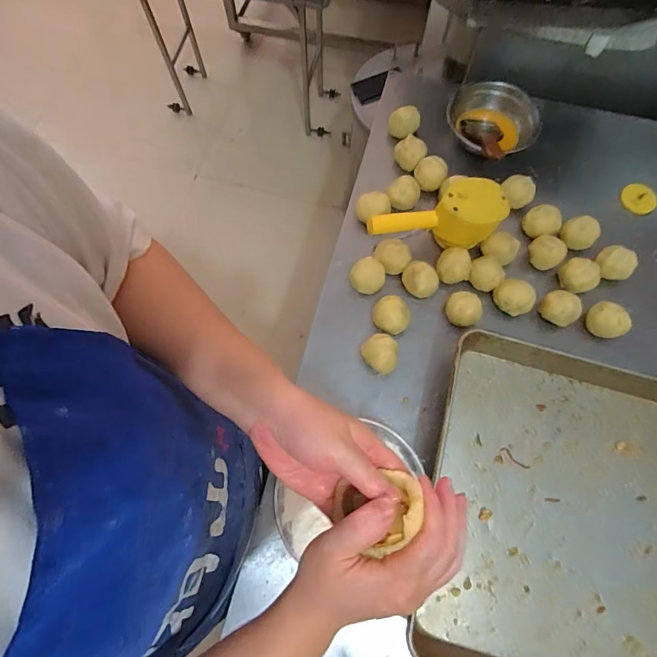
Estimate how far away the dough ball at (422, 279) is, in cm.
64.1
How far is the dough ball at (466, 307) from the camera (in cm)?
61.8
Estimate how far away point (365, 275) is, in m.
0.621
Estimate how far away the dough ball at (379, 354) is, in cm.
59.1
